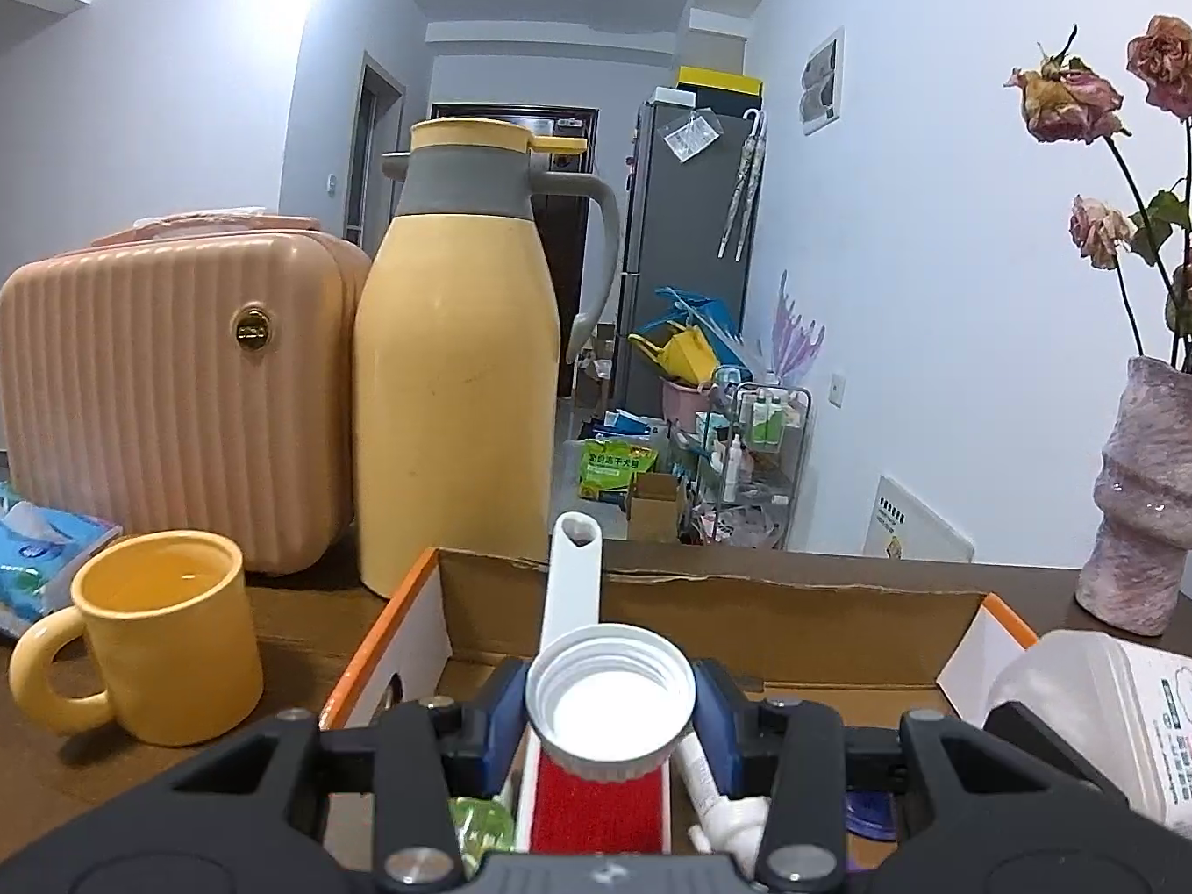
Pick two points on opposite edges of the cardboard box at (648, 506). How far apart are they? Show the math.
True span ≈ 18.0 cm
Endpoints: (627, 505), (682, 508)
Apparent span = √((682 − 627)² + (508 − 505)²) = 55 px
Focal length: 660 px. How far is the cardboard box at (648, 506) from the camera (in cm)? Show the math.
Depth = focal length × true span ÷ apparent span = 660 × 18.0 ÷ 55 = 216.0 cm
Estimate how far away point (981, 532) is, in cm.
107.5
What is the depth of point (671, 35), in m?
3.552
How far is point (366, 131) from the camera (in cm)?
320.3
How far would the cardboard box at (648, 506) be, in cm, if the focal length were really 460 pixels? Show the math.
Depth = focal length × true span ÷ apparent span = 460 × 18.0 ÷ 55 = 150.5 cm
